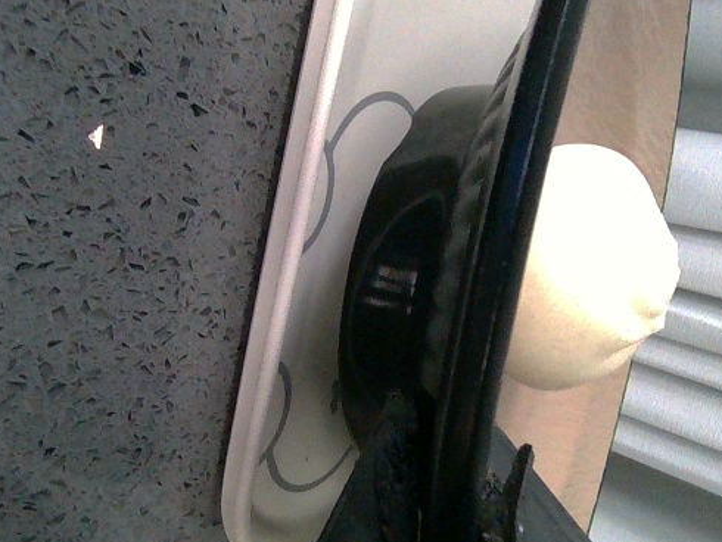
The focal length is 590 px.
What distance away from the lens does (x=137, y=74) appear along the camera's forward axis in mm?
99

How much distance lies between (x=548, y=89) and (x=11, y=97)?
74mm

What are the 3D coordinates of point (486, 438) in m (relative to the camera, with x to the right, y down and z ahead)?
(0.014, 0.019, 0.067)

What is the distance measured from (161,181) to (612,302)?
10.2cm

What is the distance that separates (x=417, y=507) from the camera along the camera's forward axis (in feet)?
0.228

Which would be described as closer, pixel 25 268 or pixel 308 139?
pixel 25 268

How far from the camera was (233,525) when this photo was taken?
135 mm

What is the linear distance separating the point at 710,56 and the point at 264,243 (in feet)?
1.130

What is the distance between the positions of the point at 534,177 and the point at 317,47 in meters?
0.073

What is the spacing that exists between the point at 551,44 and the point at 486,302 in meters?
0.029

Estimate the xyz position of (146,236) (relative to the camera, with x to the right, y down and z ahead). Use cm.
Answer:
(-4.0, -0.6, 10.9)

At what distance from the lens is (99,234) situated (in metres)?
0.101

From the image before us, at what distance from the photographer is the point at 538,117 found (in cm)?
6.3

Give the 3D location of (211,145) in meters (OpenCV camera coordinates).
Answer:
(-0.029, -0.025, 0.116)

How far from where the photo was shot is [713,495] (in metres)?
0.345

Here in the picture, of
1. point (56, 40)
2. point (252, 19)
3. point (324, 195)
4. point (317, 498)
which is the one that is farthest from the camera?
point (317, 498)

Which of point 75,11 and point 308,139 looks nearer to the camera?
point 75,11

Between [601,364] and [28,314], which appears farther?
[601,364]

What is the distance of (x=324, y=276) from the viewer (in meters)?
0.147

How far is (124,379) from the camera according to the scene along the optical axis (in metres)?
0.113

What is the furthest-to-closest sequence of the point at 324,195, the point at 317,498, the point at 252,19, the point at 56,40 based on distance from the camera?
the point at 317,498
the point at 324,195
the point at 252,19
the point at 56,40

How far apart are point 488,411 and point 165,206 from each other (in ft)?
0.240

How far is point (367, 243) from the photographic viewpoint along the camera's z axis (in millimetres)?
145
